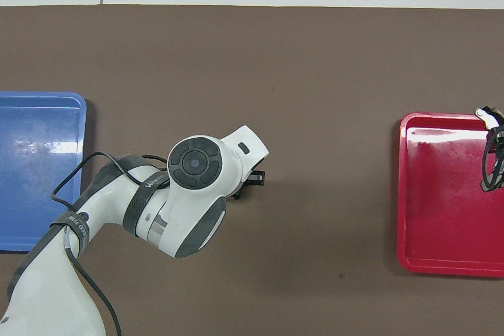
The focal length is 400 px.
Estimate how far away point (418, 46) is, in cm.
88.7
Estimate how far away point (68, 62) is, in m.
0.88
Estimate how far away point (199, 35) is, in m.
0.89
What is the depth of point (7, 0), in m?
0.91
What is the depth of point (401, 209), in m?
0.83
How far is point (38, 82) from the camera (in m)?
0.88
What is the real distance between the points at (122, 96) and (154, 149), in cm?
13.8
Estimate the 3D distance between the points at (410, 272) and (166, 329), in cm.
51.7
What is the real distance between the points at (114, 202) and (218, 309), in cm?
39.0
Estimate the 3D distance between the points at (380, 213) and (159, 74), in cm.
56.6
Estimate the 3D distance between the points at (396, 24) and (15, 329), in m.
0.88
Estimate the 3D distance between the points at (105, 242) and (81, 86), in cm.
34.7
